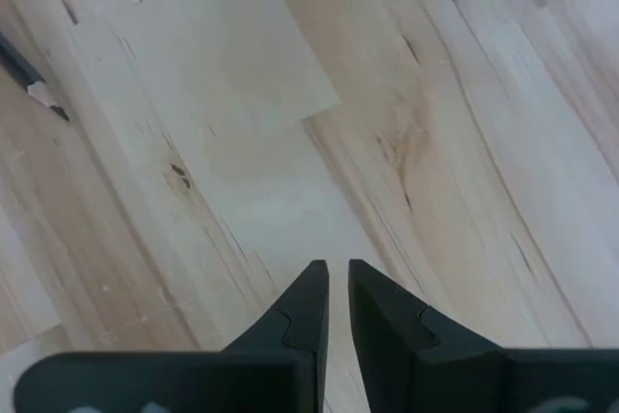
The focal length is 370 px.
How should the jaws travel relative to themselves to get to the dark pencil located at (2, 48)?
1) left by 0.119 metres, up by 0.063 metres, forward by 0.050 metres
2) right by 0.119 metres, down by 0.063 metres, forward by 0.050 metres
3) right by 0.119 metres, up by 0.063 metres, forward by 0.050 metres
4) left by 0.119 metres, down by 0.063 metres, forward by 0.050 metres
1)
